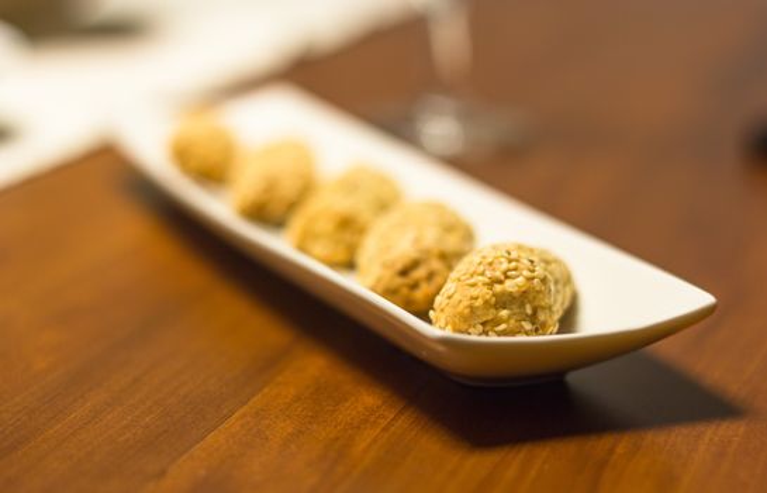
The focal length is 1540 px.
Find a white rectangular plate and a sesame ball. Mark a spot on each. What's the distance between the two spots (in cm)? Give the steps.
White rectangular plate: at (496, 216), depth ≈ 52.8 cm
Sesame ball: at (504, 293), depth ≈ 43.6 cm
Difference in the image plane ≈ 2.4 cm
Depth difference = 52.8 - 43.6 = 9.2 cm
Distance = sqrt(difference in the image plane^2 + depth difference^2) = sqrt(2.4^2 + 9.2^2) = 9.5 cm
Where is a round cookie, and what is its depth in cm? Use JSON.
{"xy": [413, 252], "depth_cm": 46.9}
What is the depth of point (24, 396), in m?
0.459
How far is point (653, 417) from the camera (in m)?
0.444
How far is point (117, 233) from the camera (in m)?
0.569
